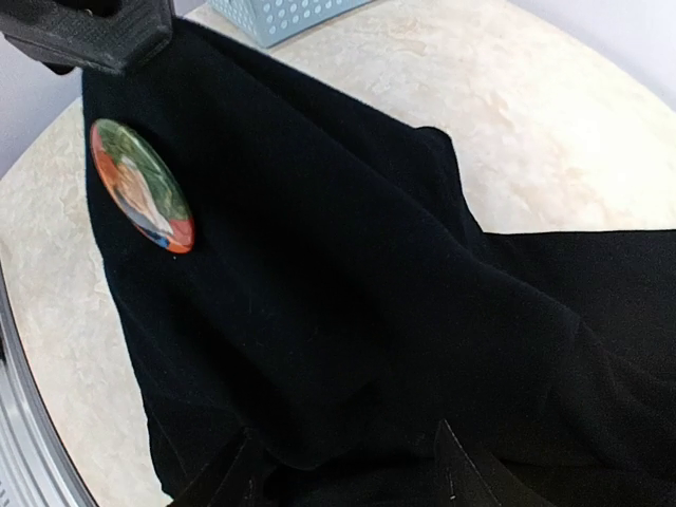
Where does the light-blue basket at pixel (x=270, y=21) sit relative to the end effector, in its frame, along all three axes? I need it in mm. left by 73mm, up by 176mm, forward by 333mm
